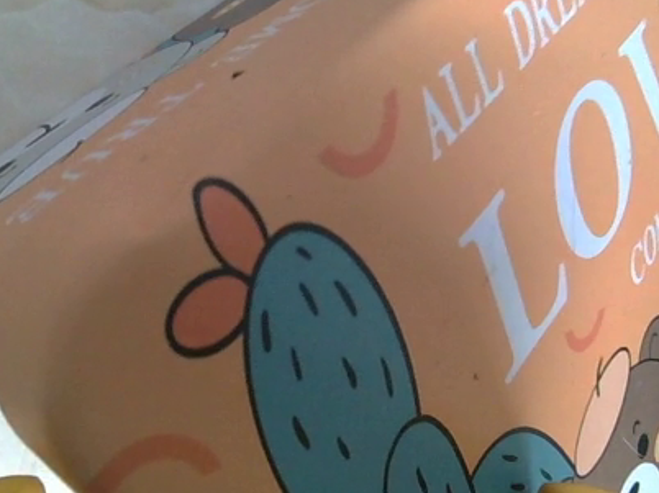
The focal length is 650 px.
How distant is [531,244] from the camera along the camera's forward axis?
8.4 centimetres

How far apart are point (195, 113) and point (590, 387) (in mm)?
74

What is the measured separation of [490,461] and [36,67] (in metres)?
0.096

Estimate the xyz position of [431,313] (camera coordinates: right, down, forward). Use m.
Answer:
(0.011, 0.007, 0.071)

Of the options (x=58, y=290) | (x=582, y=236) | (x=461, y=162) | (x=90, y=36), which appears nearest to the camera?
(x=58, y=290)

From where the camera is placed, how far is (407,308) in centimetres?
6.8

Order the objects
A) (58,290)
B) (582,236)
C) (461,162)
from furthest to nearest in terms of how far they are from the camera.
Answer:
(582,236), (461,162), (58,290)

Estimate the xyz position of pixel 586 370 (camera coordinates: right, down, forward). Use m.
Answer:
(0.038, 0.019, 0.099)

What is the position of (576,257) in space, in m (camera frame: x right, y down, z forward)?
(0.034, 0.002, 0.092)

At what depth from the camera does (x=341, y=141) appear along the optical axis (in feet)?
0.201

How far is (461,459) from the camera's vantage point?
7.8cm

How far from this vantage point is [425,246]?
0.069 meters

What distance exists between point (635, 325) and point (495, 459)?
4.2 cm

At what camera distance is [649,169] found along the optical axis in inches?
4.17

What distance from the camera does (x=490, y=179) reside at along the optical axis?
7.6 cm

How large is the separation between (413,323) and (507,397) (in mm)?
23

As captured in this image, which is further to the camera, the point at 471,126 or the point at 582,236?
the point at 582,236

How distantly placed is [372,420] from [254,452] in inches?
0.59

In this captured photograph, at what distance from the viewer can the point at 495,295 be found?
79 millimetres

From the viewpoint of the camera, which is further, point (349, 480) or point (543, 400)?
point (543, 400)

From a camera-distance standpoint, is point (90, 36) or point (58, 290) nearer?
point (58, 290)

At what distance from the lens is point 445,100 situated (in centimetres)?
6.9
